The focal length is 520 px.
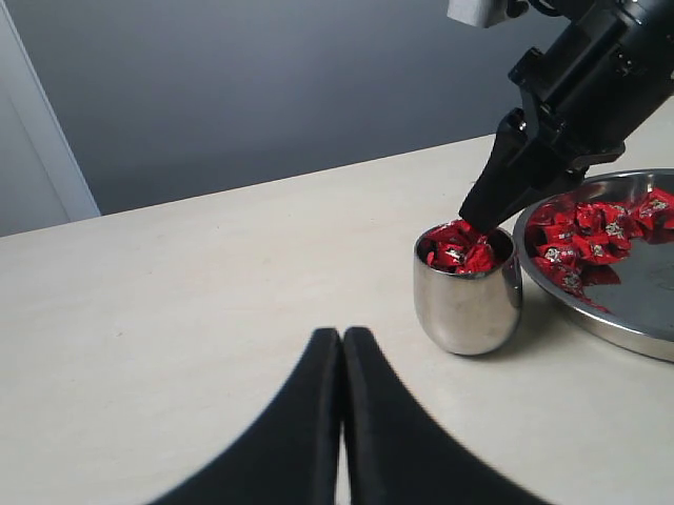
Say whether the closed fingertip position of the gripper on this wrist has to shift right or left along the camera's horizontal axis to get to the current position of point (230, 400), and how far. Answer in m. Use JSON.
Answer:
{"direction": "left", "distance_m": 0.079}

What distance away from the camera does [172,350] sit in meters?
0.44

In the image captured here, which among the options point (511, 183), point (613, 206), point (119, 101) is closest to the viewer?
point (511, 183)

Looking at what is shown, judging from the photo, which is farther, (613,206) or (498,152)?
(613,206)

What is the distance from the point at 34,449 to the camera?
14.63 inches

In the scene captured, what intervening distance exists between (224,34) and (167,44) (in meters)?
0.09

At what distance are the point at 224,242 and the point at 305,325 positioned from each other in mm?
191

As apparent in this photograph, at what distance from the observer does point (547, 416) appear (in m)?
0.33

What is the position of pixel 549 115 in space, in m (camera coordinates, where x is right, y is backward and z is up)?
(0.123, -0.301, 0.066)

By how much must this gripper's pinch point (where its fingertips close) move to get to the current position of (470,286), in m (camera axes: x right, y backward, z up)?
(0.088, -0.224, -0.006)

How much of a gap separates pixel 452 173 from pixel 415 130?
358 millimetres

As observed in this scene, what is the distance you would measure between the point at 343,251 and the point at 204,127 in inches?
19.67

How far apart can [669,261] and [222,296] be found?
0.39m

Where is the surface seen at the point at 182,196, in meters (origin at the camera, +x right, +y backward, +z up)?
(-0.287, -0.977, 0.062)

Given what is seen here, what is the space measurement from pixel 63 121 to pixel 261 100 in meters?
0.34

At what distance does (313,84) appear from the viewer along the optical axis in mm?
918

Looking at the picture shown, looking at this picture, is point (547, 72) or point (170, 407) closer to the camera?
point (547, 72)

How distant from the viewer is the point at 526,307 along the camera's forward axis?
0.42m

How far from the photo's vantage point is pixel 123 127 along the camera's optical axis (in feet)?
2.98

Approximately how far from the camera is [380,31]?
34.98 inches

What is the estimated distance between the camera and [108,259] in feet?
1.96

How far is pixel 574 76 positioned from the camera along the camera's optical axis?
0.29 meters

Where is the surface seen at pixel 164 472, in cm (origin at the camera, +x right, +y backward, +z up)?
(-11.0, -33.7, -15.7)

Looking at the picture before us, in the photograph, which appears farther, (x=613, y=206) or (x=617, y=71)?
(x=613, y=206)

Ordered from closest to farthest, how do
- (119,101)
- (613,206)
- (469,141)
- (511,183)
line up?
(511,183), (613,206), (469,141), (119,101)

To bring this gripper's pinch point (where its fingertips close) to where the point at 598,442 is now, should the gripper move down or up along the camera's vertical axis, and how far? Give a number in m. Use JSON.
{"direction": "down", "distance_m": 0.095}

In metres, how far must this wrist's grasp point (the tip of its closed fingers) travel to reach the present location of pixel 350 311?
0.33
